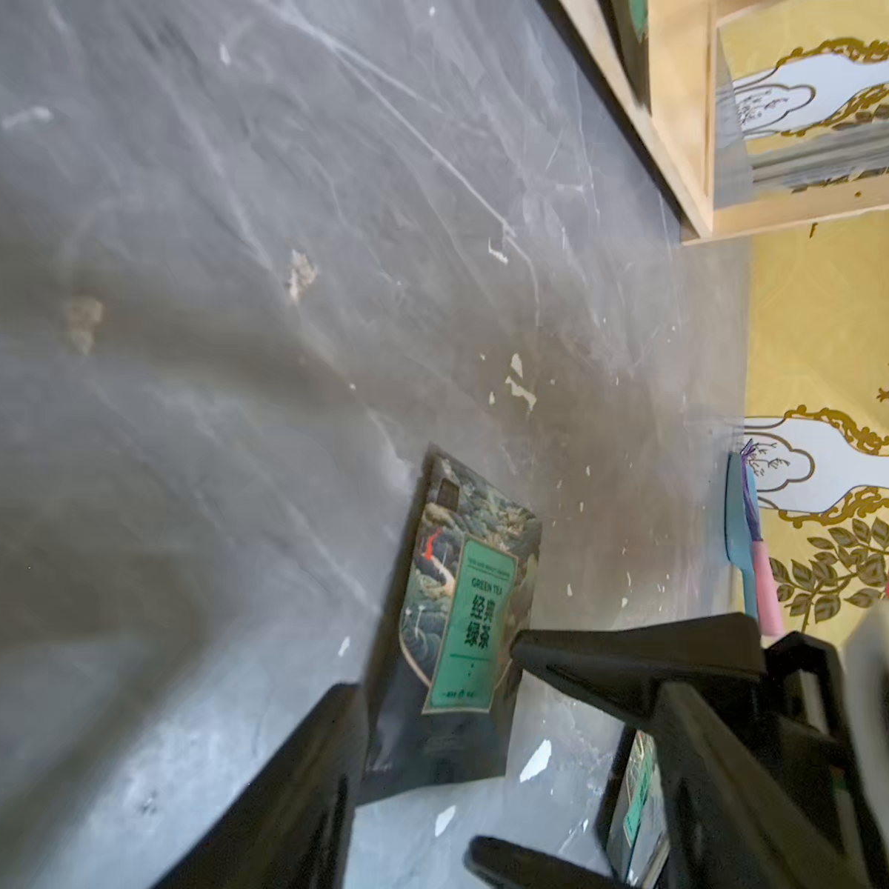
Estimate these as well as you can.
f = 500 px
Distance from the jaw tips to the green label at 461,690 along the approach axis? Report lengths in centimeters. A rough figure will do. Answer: 5 cm.
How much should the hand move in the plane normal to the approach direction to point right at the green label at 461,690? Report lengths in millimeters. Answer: 14 mm to the left, 60 mm down.
